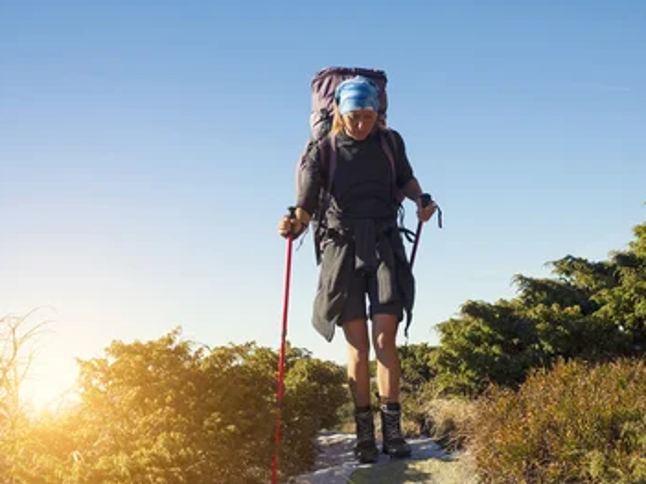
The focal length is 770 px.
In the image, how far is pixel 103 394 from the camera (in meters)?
5.82

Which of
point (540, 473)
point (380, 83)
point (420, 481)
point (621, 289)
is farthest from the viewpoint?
point (621, 289)

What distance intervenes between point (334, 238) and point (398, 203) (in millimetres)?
688

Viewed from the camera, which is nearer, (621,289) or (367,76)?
(367,76)

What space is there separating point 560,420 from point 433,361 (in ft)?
10.4

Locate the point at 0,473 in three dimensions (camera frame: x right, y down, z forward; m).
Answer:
(-2.16, 1.56, 5.27)

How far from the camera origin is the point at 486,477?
208 inches

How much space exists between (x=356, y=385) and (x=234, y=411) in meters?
0.99

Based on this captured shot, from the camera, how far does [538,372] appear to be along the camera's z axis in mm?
7227

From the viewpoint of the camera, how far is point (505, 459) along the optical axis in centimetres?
512

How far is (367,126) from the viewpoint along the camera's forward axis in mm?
6139

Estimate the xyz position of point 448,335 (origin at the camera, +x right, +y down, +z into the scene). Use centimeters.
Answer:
(140, 104, 854)

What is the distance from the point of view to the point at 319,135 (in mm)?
6711

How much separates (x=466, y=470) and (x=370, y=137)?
2.73 meters

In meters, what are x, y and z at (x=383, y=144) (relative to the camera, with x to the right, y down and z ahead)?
(0.50, -0.81, 6.35)

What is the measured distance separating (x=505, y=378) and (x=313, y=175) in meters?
3.34

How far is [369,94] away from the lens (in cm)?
603

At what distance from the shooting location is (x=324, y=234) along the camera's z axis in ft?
21.0

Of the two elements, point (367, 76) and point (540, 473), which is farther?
point (367, 76)

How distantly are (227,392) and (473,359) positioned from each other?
304cm

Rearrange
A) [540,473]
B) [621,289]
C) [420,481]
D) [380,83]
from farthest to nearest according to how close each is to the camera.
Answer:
[621,289] > [380,83] > [420,481] > [540,473]

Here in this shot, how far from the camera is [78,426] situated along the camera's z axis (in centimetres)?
561

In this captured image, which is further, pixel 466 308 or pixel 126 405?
pixel 466 308
